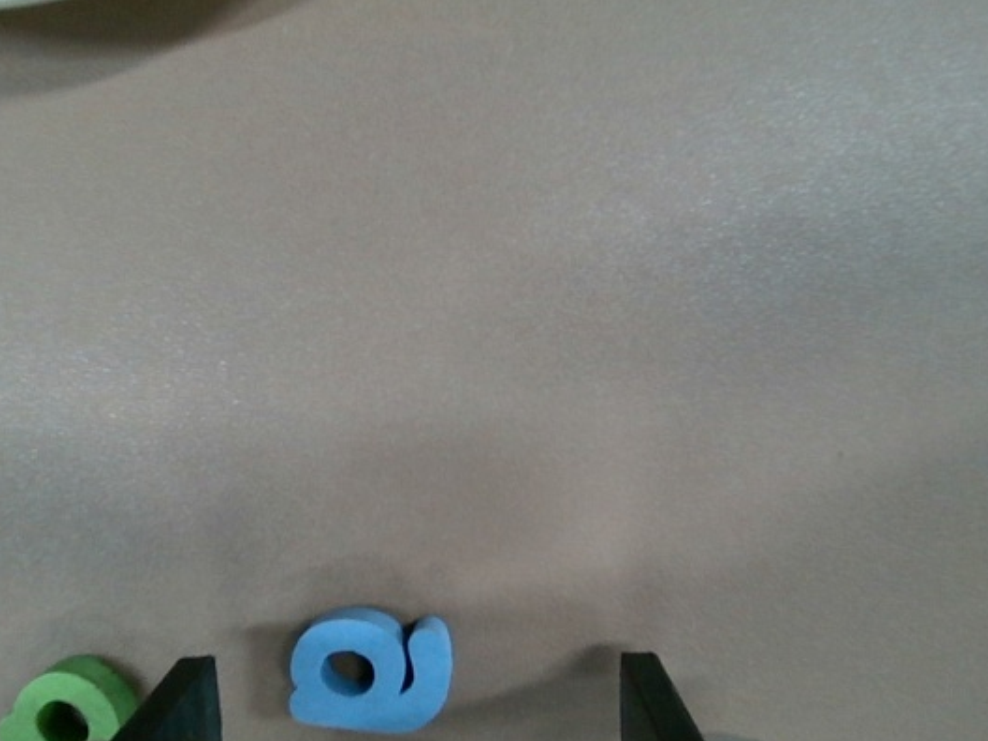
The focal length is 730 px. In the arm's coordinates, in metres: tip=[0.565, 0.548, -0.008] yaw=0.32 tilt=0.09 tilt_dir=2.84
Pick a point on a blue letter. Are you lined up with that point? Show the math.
Blue letter: pixel (369, 668)
Spot straight below the gripper: (418, 670)
Gap right in the image ≈ -0.010 m
Gap up in the image ≈ 0.004 m
Image right, in the arm's axes = (cos(yaw), sin(yaw)) = (cos(0.32), sin(0.32)) = (0.949, 0.315)
Image up, in the arm's axes = (-sin(yaw), cos(yaw)) = (-0.315, 0.949)
Move = gap right × image right + gap up × image up = -0.010 × (0.949, 0.315) + 0.004 × (-0.315, 0.949) = (-0.011, 0.001) m
Goal = tip + move = (0.565, 0.548) + (-0.011, 0.001) = (0.554, 0.549) m
Length of the move = √((-0.011)² + 0.001²) = 0.011 m
Lined up (within 0.02 m)? 0.011 < 0.02, so yes
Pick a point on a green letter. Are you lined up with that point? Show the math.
Green letter: pixel (66, 708)
Spot straight below the gripper: (418, 670)
Gap right in the image ≈ -0.079 m
Gap up in the image ≈ -0.006 m
Image right, in the arm's axes = (cos(yaw), sin(yaw)) = (cos(0.32), sin(0.32)) = (0.949, 0.315)
Image up, in the arm's axes = (-sin(yaw), cos(yaw)) = (-0.315, 0.949)
Move = gap right × image right + gap up × image up = -0.079 × (0.949, 0.315) + (-0.006) × (-0.315, 0.949) = (-0.073, -0.031) m
Goal = tip + move = (0.565, 0.548) + (-0.073, -0.031) = (0.492, 0.517) m
Length of the move = √((-0.073)² + (-0.031)²) = 0.079 m
Lined up (within 0.02 m)? 0.079 ≥ 0.02, so no
